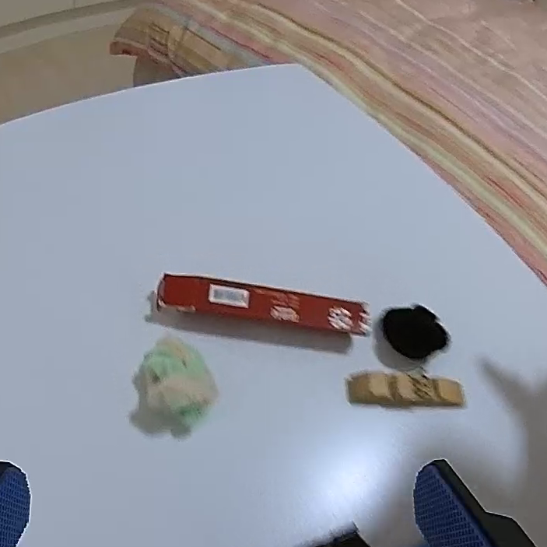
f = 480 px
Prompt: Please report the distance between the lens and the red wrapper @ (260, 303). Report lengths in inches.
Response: 8.0 inches.

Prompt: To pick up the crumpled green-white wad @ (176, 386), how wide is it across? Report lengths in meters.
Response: 0.032 meters.

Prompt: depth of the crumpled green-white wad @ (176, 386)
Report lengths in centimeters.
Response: 17.6 centimeters.

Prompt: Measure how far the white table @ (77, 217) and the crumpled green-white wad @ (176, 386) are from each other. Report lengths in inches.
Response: 4.6 inches.

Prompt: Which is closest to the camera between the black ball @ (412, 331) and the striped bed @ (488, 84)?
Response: The black ball.

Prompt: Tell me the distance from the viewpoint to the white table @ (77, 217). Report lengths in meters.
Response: 0.235 meters.

